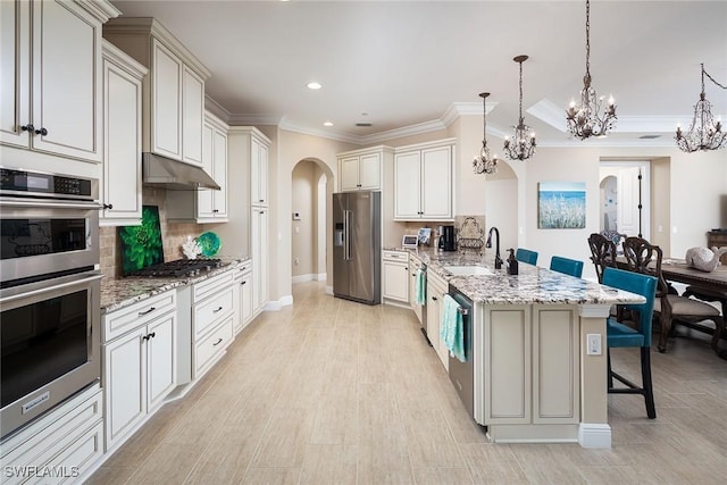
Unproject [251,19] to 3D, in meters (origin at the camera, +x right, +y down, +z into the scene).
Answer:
(-0.88, -1.74, 2.81)

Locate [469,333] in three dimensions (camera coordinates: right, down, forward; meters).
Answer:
(0.68, 0.58, 2.29)

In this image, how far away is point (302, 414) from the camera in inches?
98.8

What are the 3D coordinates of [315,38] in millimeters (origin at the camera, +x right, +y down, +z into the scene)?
(-418, -1770, 3102)

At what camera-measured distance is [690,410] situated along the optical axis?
2.53m

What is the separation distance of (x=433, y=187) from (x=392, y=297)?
180cm

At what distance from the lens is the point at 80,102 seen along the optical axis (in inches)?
73.4

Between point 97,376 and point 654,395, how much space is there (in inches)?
149

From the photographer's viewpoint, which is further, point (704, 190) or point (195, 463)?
point (704, 190)

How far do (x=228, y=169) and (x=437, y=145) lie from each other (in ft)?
9.77

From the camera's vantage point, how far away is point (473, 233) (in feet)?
16.6

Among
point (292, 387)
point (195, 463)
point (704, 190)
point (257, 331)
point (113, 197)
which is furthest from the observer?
point (704, 190)

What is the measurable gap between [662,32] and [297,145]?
4.61 m

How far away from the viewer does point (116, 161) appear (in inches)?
94.2

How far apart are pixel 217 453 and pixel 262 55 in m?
3.29

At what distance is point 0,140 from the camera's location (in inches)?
56.7

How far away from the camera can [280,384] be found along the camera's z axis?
2967mm

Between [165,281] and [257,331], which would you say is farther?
[257,331]

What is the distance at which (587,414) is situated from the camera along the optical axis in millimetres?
2141

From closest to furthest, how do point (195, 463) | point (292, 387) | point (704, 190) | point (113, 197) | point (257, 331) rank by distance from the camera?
point (195, 463) → point (113, 197) → point (292, 387) → point (257, 331) → point (704, 190)

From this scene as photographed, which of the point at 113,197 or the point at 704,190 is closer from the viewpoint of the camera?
the point at 113,197

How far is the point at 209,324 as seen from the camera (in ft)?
10.4

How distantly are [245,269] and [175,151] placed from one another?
1.70 metres
